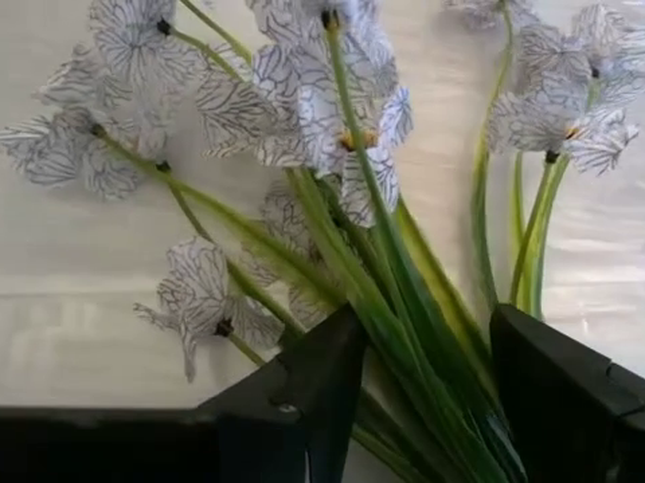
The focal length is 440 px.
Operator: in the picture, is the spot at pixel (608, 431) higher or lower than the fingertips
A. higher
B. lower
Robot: B
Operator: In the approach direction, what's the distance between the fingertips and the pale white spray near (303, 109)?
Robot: 0.9cm
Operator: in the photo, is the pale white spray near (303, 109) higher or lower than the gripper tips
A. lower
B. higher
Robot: B
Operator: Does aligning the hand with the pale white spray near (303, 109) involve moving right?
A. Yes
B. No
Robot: B
